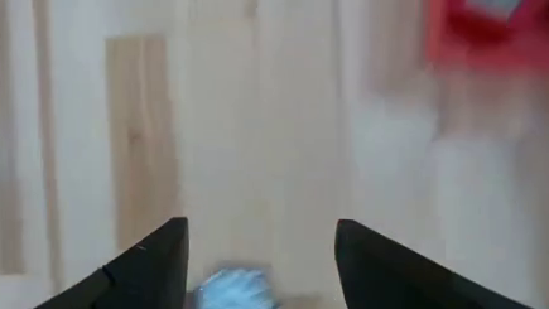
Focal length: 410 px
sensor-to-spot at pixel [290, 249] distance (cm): 22.6
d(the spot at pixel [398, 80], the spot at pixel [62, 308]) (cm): 20.3
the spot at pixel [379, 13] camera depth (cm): 22.5
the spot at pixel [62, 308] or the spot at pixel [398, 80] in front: spot at pixel [62, 308]
